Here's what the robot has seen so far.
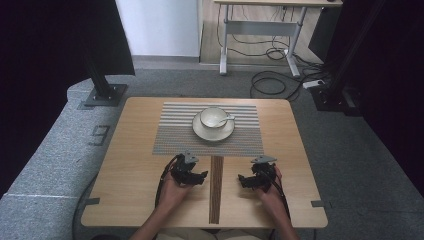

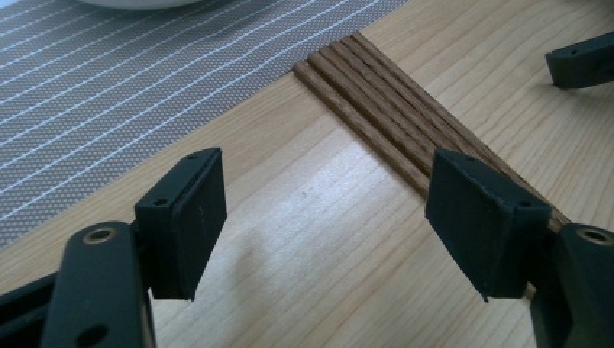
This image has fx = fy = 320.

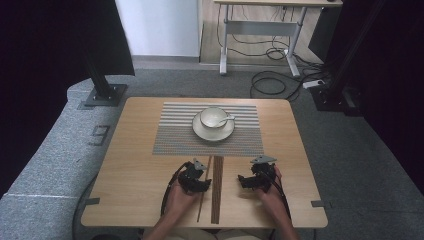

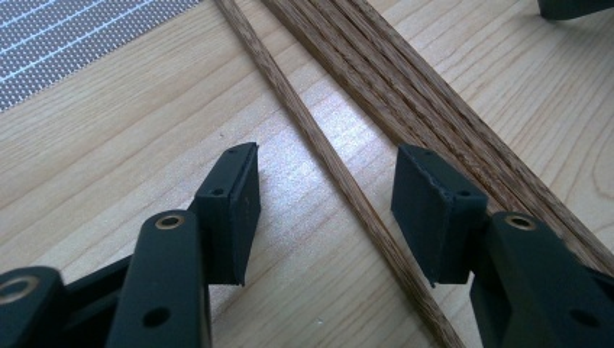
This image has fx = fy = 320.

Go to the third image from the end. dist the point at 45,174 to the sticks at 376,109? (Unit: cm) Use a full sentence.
distance from the point at 45,174 to the sticks at 376,109 is roughly 15.7 centimetres
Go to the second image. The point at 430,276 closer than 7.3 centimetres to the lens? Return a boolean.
False
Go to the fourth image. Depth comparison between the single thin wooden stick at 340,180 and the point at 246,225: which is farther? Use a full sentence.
In terms of distance to the camera, between the single thin wooden stick at 340,180 and the point at 246,225 the larger belongs to the single thin wooden stick at 340,180.
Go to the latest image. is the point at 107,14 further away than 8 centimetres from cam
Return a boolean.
True
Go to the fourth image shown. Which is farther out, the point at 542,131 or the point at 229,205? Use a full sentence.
For the point at 542,131 versus the point at 229,205, the deeper object is the point at 542,131.
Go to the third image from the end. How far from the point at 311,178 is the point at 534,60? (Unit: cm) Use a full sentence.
The point at 534,60 and the point at 311,178 sit about 15.0 centimetres from each other.
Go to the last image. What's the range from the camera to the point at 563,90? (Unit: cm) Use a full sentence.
In camera coordinates, the point at 563,90 has a depth of 12.8 centimetres.
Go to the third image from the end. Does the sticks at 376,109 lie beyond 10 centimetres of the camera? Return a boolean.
True
